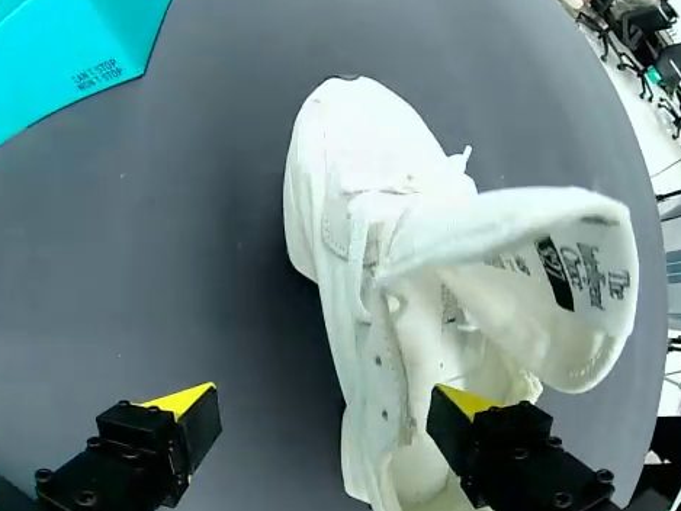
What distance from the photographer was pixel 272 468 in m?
0.17

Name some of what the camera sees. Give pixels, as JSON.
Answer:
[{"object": "shoe", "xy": [373, 251]}, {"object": "tongue", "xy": [548, 282]}]

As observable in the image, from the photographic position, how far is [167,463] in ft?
0.18

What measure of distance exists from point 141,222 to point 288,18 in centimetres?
22.6

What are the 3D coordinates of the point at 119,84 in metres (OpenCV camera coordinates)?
(-0.200, -0.163, 0.196)

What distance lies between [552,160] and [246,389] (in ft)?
1.08

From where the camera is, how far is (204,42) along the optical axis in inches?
8.29

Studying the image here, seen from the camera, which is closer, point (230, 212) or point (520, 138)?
point (230, 212)

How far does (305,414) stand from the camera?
18.0 cm

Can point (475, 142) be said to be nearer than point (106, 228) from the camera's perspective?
No

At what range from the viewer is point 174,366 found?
17.4 cm

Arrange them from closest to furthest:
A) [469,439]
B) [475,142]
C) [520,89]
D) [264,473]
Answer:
[469,439]
[264,473]
[475,142]
[520,89]

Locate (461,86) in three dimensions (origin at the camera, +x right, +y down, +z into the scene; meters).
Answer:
(0.110, -0.155, 0.233)

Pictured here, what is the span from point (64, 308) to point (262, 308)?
0.17 m

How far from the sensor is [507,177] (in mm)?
225

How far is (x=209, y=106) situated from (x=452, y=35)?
25.0cm

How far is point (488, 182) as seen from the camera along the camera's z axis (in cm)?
22.1

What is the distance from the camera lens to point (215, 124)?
0.20 metres
